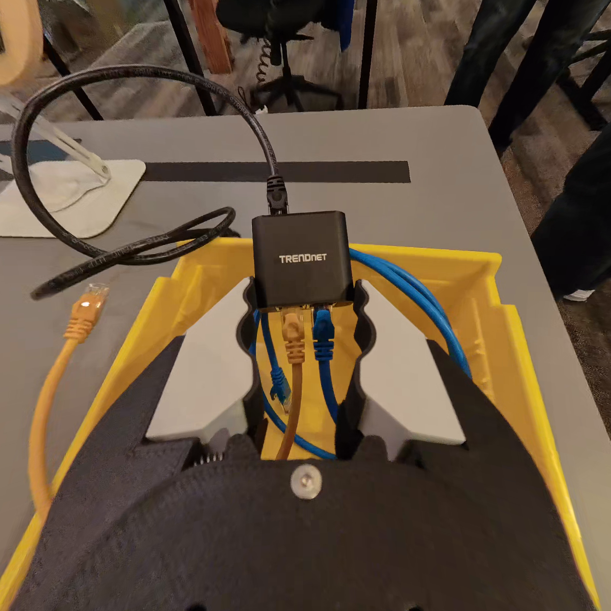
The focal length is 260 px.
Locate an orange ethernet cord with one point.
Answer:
[292, 337]

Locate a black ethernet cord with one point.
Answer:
(276,190)

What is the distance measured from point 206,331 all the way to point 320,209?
0.916 feet

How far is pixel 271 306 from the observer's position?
0.131m

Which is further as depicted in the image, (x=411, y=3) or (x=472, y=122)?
(x=411, y=3)

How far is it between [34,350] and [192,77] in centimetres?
30.8

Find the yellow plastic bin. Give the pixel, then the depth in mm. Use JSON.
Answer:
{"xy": [489, 317], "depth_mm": 148}

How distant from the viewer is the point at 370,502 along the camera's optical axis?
0.154ft

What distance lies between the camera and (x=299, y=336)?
13.0 centimetres

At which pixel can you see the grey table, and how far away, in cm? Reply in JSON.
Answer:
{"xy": [430, 205], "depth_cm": 31.9}

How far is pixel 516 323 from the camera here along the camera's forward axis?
0.433 feet

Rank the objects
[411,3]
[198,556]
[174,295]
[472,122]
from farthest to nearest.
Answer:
[411,3], [472,122], [174,295], [198,556]

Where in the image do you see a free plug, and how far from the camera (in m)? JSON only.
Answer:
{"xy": [87, 305], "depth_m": 0.149}

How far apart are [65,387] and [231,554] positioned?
30.3 centimetres

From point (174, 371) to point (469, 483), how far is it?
0.259 feet

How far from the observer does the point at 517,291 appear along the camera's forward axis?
0.826 feet

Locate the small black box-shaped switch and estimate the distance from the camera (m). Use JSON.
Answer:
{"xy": [301, 257], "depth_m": 0.134}

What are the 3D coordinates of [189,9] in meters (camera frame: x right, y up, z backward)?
(-1.430, 3.650, -3.160)

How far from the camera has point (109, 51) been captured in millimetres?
2689

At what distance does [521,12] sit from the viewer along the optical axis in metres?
0.812

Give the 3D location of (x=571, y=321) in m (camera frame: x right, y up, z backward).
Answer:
(0.956, -0.059, -0.921)

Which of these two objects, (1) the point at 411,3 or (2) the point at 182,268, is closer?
(2) the point at 182,268

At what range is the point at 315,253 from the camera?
135 millimetres
